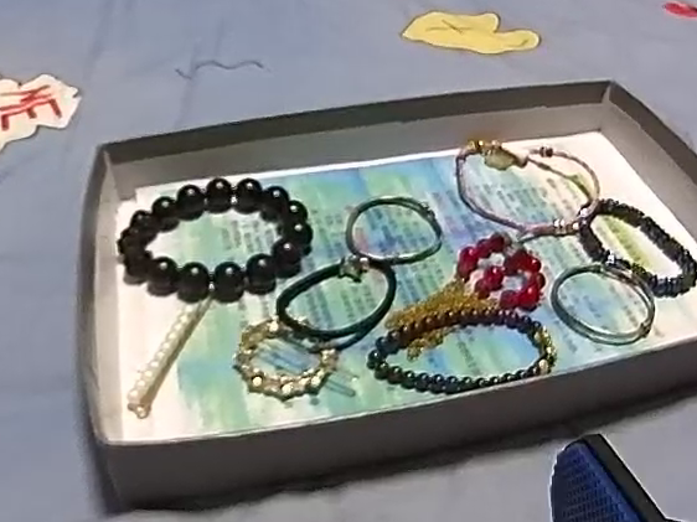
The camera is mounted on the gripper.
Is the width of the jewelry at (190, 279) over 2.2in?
Yes.
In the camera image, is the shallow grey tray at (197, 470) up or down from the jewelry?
Down.
